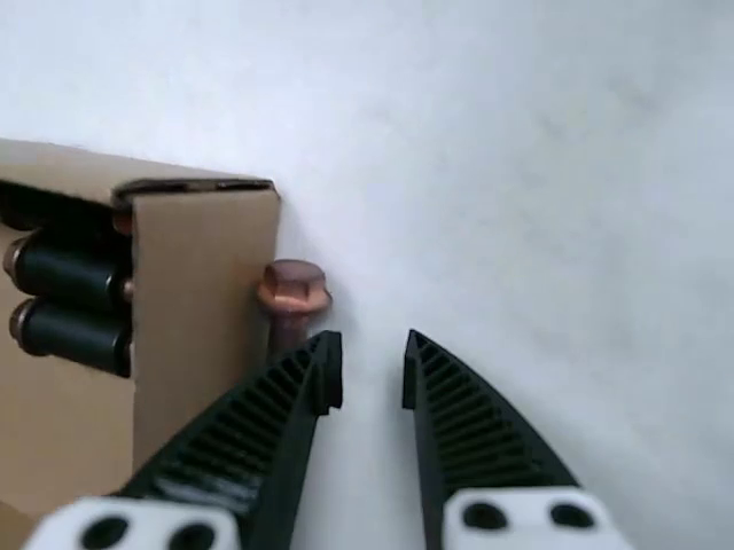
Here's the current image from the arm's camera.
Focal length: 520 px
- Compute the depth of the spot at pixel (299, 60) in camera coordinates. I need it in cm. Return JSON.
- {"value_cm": 13.8}
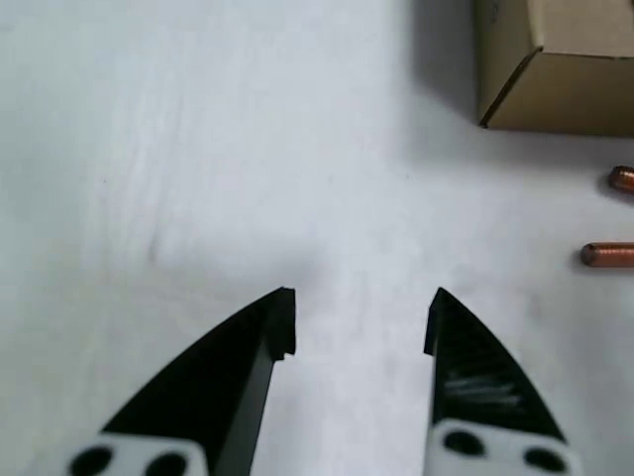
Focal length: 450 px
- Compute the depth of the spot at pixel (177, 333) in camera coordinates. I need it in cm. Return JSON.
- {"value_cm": 17.1}
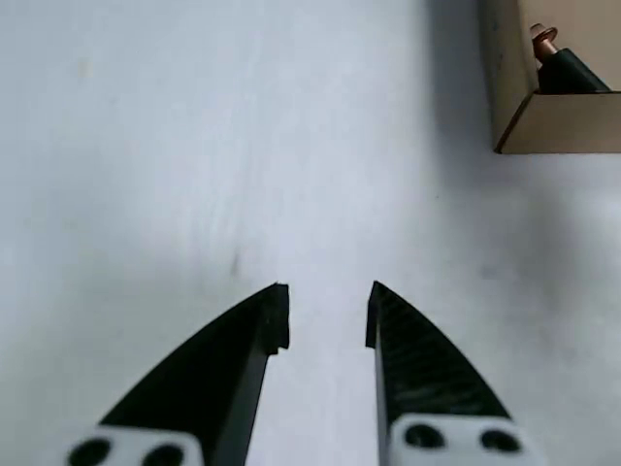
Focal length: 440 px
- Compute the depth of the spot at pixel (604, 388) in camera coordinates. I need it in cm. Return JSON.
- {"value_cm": 18.7}
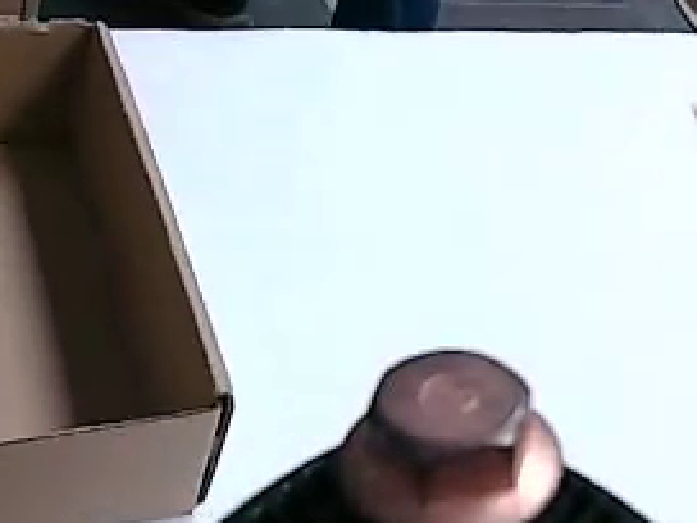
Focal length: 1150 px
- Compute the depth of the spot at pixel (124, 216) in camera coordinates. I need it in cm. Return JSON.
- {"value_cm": 36.1}
